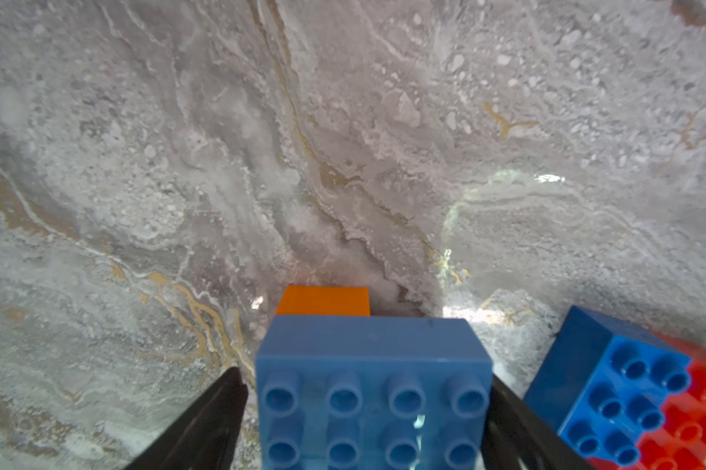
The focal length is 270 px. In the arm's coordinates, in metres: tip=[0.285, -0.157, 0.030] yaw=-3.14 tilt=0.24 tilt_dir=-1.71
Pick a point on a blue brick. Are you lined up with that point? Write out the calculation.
Blue brick: at (373, 364)
Spot straight below the gripper: (357, 377)
Gap right in the image ≈ 0.003 m
Gap up in the image ≈ 0.019 m
Image right, in the arm's axes = (cos(yaw), sin(yaw)) = (cos(-3.14), sin(-3.14)) = (-1.000, -0.002)
Image up, in the arm's axes = (-sin(yaw), cos(yaw)) = (0.002, -1.000)
Move = gap right × image right + gap up × image up = 0.003 × (-1.000, -0.002) + 0.019 × (0.002, -1.000) = (-0.003, -0.019) m
Goal = tip + move = (0.285, -0.157) + (-0.003, -0.019) = (0.282, -0.176) m
Distance to move = √((-0.003)² + (-0.019)²) = 0.019 m
Lined up (within 0.02 m)? 0.019 < 0.02, so yes
